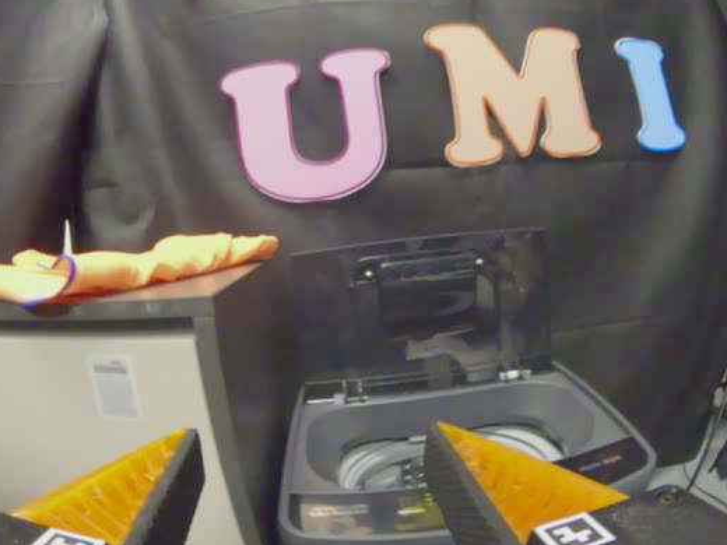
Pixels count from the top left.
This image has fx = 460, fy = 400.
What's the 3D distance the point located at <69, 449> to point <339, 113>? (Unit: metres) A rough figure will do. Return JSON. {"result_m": 0.68}
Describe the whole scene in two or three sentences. A grey top-loading washing machine with its dark lid raised stands in front of a black cloth backdrop, beside a pale cabinet with a dark top. An orange cloth lies on the cabinet, and large pink, orange and blue letters spelling UMI hang on the backdrop. Two orange gripper fingers reach in from the bottom of the view.
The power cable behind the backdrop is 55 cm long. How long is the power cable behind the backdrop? The power cable is 55 cm long.
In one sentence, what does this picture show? It shows a gripper's view of an open top-loading washing machine next to a cabinet with an orange cloth on it, below colourful letters reading UMI.
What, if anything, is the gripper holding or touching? The gripper isn't holding anything; its fingers are open and empty.
